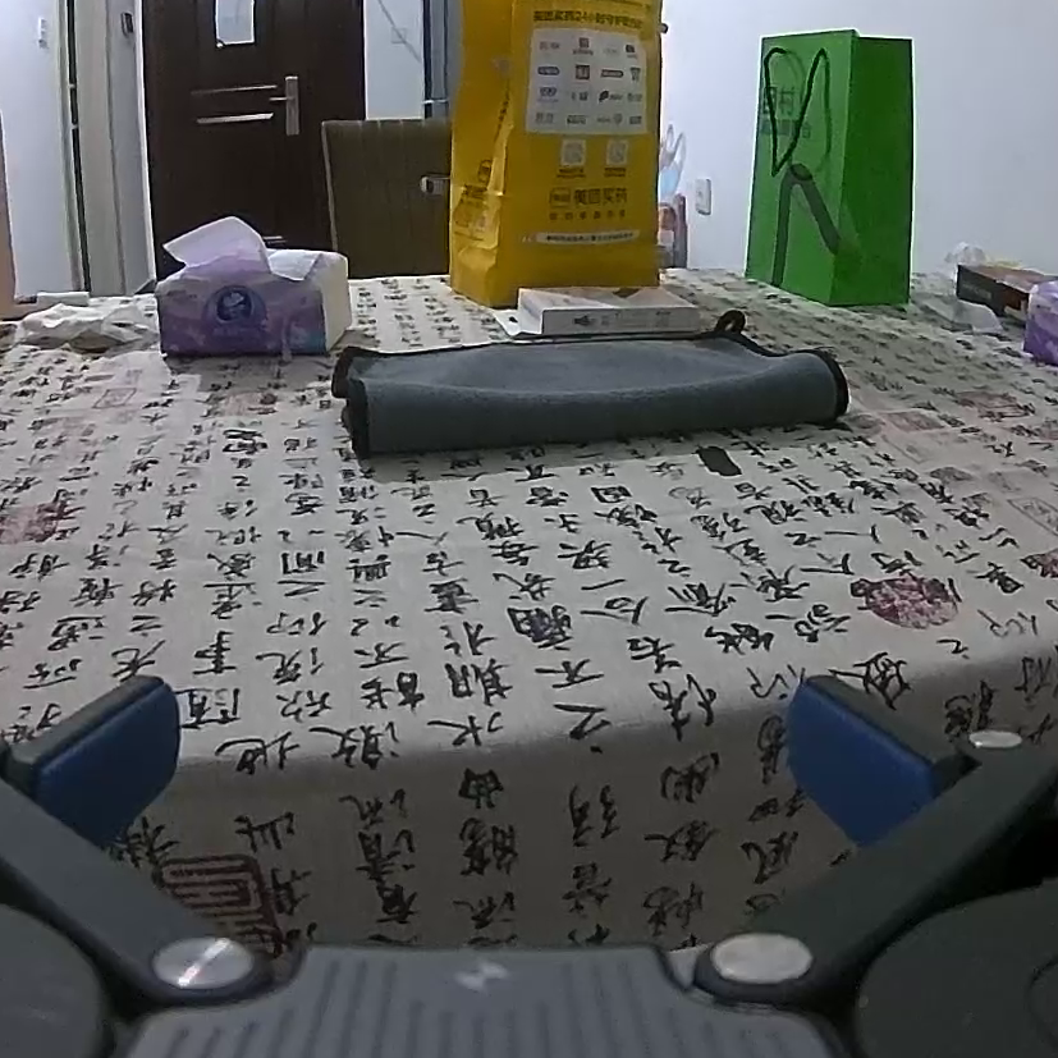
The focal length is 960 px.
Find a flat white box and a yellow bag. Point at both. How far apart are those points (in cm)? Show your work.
Flat white box: at (614, 308), depth ≈ 73.1 cm
Yellow bag: at (557, 155), depth ≈ 79.1 cm
Difference in the image plane ≈ 14.8 cm
Depth difference = 79.1 − 73.1 = 6.0 cm
Total distance = √(difference in the image plane² + depth difference²) = √(14.8² + 6.0²) = 16.0 cm
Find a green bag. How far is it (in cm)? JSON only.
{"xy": [832, 183], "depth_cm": 83.8}
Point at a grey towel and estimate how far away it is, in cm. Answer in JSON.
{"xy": [591, 398], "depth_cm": 50.8}
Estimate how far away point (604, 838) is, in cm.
28.2
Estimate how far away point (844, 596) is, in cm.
34.6
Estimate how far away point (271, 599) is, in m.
0.355
